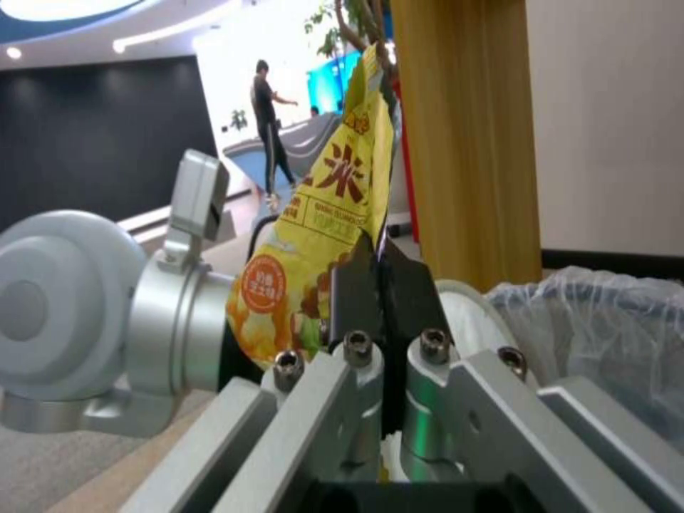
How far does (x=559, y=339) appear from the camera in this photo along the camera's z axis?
20.6 centimetres

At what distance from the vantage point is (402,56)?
0.523 meters

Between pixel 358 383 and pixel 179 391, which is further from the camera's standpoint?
pixel 179 391

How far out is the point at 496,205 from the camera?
69.3 centimetres

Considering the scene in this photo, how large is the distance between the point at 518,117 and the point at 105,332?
0.793 metres

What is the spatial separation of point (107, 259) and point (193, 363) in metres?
0.062

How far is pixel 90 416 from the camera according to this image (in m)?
0.192

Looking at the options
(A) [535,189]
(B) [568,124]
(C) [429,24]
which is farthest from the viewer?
(B) [568,124]

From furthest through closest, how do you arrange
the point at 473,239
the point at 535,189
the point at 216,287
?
the point at 535,189 > the point at 473,239 > the point at 216,287

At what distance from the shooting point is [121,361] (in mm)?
189

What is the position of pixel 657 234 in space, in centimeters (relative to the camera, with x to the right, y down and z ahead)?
(80.8, -4.2, 87.6)

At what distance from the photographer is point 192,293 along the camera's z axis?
0.646 ft

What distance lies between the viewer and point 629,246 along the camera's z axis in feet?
3.039

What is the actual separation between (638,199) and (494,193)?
511 millimetres

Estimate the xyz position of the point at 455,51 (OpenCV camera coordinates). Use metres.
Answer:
(0.194, -0.264, 0.589)

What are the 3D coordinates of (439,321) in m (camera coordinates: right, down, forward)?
(0.029, 0.015, 0.104)

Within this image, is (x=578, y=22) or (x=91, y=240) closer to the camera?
(x=91, y=240)

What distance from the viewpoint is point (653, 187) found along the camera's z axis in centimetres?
86.3

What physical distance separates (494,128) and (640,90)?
0.474m

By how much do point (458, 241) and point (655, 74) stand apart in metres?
0.648

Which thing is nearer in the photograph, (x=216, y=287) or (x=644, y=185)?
(x=216, y=287)

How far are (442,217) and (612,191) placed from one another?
26.27 inches

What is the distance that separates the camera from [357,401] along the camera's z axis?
0.085 meters
